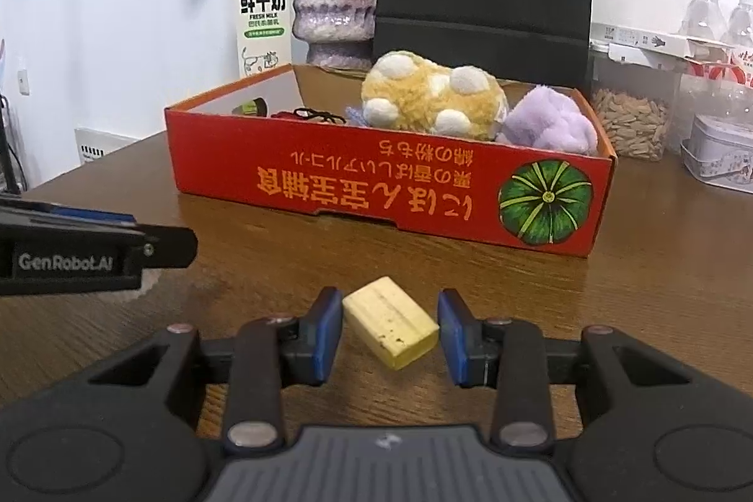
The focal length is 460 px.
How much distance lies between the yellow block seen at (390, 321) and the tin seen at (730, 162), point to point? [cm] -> 44.9 centimeters.
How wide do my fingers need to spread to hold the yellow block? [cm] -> 2.1 centimeters.
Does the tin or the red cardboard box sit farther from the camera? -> The tin.
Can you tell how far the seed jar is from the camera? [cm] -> 46.2 centimeters.
